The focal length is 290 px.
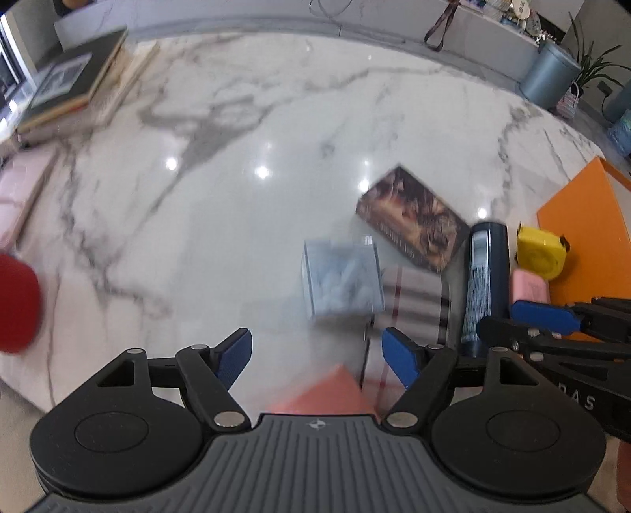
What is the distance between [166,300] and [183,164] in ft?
0.437

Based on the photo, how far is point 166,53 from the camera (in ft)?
1.105

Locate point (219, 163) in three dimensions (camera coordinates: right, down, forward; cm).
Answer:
(-9.1, -9.4, 25.5)

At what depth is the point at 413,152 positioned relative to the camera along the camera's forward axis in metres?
0.283

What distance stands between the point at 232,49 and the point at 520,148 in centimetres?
44.4

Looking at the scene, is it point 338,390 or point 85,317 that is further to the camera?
point 85,317

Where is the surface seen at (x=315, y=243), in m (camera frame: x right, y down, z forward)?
(-0.001, -0.013, 0.183)

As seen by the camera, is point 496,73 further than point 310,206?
Yes

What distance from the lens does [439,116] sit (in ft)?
1.036

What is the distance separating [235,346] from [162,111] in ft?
1.015

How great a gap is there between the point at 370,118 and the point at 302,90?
0.290 ft

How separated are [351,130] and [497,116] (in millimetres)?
255

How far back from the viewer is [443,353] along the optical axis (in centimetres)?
9.5

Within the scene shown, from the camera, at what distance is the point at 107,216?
22.5cm

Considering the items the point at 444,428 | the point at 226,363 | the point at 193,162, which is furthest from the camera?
the point at 193,162

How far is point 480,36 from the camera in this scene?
1.045 m

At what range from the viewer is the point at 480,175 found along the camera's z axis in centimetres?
28.5

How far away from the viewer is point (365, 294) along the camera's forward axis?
17.6 centimetres

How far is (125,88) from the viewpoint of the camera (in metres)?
0.287

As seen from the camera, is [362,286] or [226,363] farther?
[362,286]

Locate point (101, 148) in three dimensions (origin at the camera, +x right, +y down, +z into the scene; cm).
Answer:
(-25.0, -13.4, 25.5)

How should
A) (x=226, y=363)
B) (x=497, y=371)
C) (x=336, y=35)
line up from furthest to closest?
(x=336, y=35) → (x=226, y=363) → (x=497, y=371)

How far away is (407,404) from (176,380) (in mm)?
74
